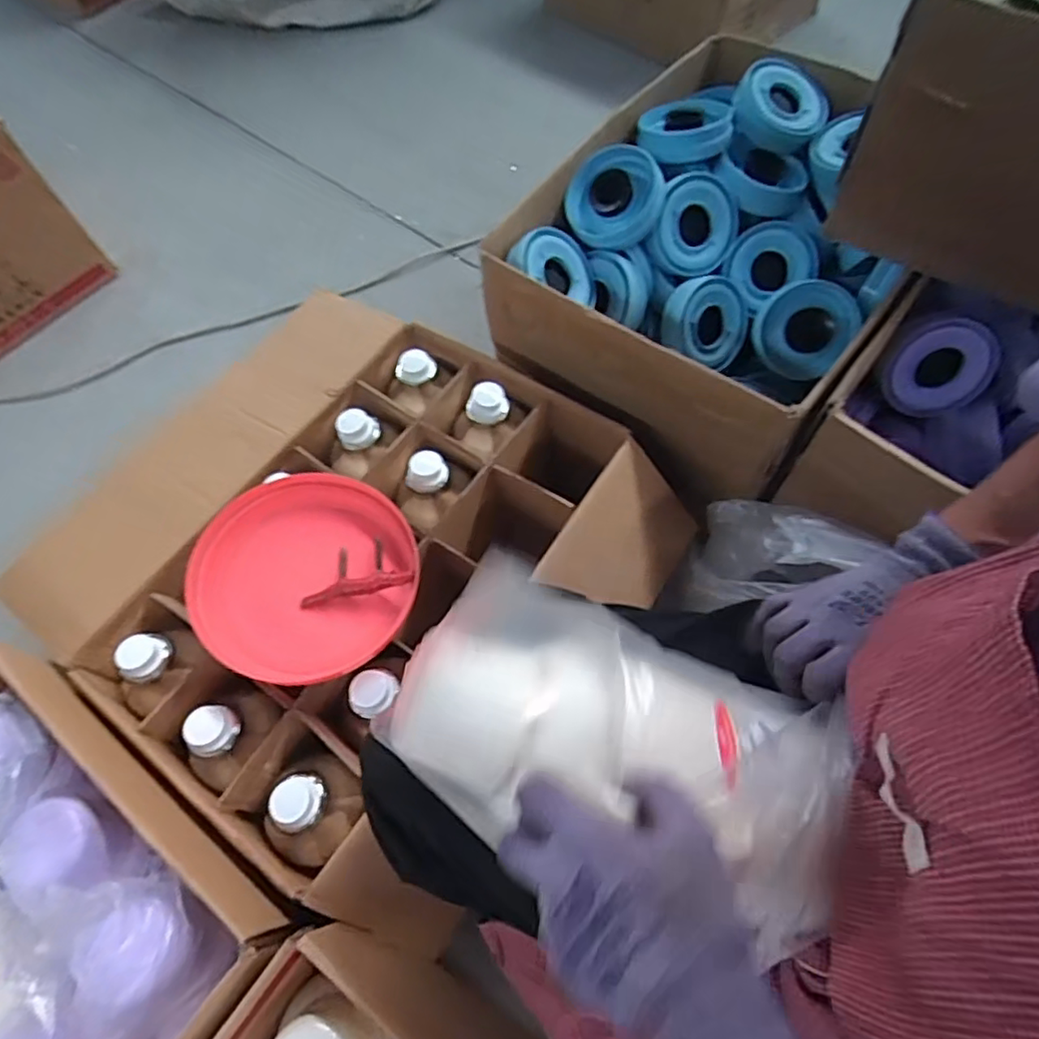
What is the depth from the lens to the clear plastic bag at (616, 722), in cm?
37.5
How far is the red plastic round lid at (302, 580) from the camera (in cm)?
68.7
